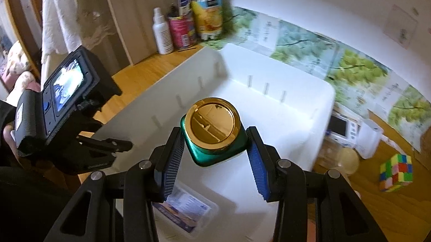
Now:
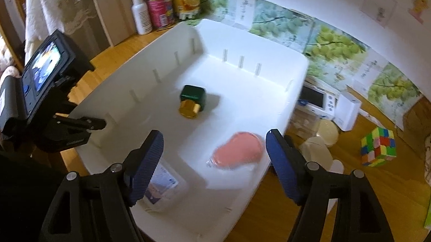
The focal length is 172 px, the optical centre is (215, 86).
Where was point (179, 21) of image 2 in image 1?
[200, 41]
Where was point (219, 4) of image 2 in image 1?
[242, 24]
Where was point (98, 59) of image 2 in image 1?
[118, 77]
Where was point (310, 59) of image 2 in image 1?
[333, 84]
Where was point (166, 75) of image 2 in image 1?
[189, 101]
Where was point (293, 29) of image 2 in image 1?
[316, 52]
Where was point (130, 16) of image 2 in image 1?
[151, 35]
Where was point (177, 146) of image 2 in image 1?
[200, 174]
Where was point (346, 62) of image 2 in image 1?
[368, 85]
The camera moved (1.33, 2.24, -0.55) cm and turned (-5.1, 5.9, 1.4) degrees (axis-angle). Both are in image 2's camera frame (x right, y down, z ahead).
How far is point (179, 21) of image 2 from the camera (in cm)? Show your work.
In image 1: (200, 41)
Lens distortion: too large to triangulate
Estimated depth ≈ 51.1 cm
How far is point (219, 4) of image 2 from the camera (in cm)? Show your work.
In image 1: (242, 24)
Lens distortion: too large to triangulate
Estimated depth ≈ 49.3 cm
